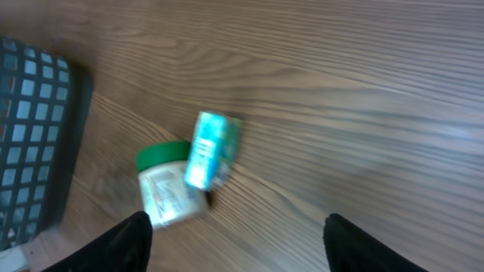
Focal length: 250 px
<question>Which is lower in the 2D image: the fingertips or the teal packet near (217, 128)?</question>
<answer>the fingertips</answer>
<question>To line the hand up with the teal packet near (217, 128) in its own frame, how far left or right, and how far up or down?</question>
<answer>left 23 mm and down 22 mm</answer>
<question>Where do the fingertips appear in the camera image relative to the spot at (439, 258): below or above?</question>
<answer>above</answer>
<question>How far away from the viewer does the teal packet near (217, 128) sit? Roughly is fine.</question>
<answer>238 mm</answer>
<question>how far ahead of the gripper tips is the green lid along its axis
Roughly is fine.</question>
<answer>159 mm</answer>
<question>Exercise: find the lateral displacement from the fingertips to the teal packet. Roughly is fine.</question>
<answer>left 23 mm</answer>
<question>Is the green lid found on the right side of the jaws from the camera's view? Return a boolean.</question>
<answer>false</answer>
